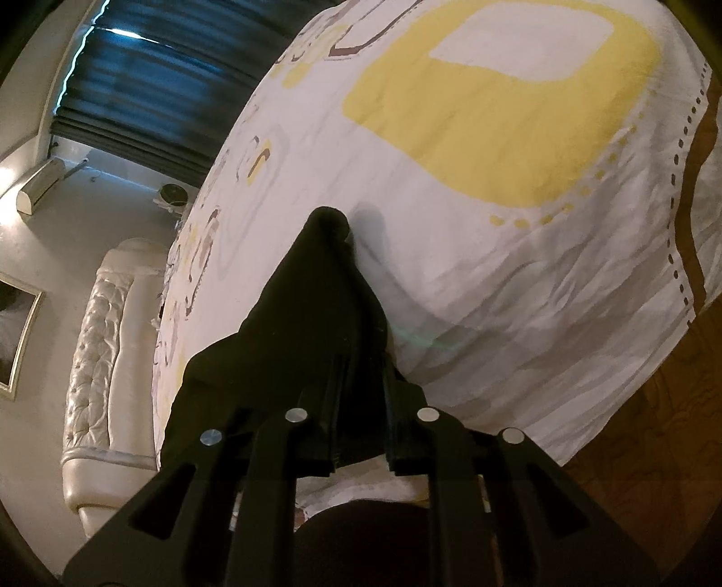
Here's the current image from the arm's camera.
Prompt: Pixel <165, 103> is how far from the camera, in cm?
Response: 179.9 cm

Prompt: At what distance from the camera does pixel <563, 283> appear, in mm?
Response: 85 mm

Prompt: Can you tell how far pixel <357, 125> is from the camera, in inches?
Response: 7.4 in

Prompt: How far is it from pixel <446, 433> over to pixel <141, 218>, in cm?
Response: 301.5 cm

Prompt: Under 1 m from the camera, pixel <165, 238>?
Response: no

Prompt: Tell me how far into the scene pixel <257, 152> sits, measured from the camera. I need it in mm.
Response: 418 mm

